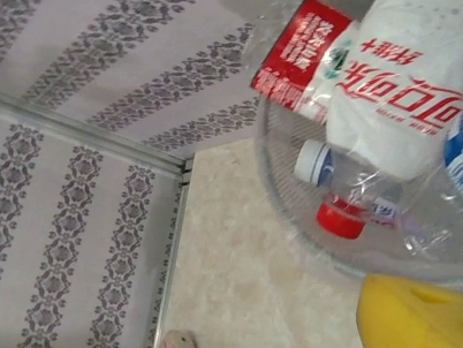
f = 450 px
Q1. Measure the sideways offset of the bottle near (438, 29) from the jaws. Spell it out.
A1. Right: fourteen centimetres.

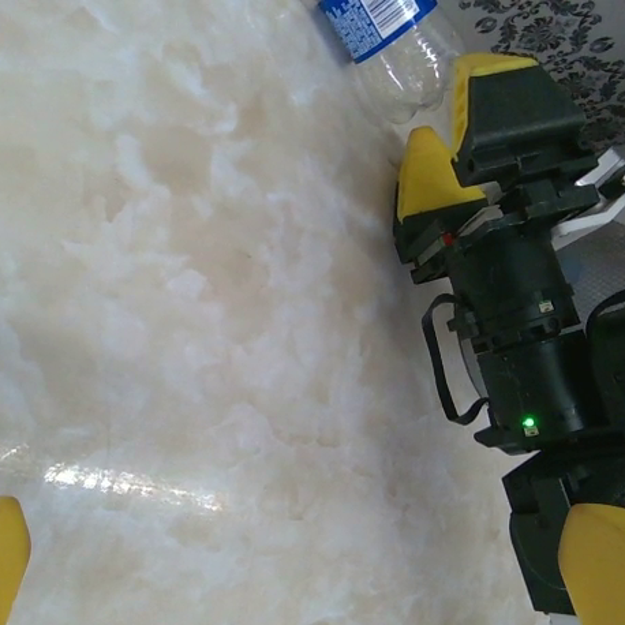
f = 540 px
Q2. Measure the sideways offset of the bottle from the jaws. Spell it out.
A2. Right: six centimetres.

